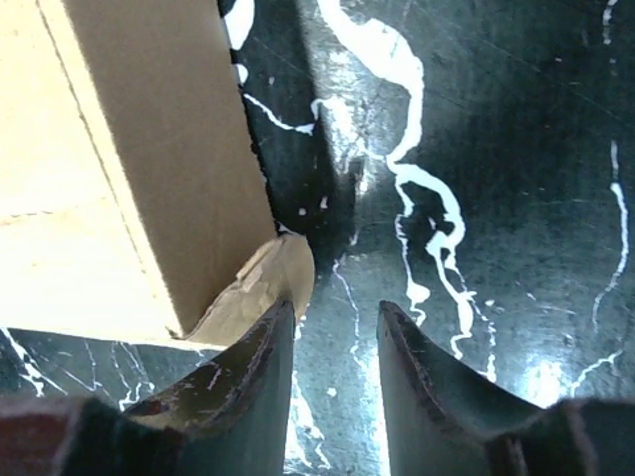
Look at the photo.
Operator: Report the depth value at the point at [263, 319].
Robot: Estimated at 127 millimetres.
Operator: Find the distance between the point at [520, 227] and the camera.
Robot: 135 millimetres or so.
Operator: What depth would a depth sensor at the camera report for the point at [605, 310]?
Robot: 136 millimetres.
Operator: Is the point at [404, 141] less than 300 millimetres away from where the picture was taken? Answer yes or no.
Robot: yes
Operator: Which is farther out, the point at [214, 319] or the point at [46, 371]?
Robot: The point at [46, 371], by depth.
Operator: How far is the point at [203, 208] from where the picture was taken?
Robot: It's roughly 132 millimetres from the lens.
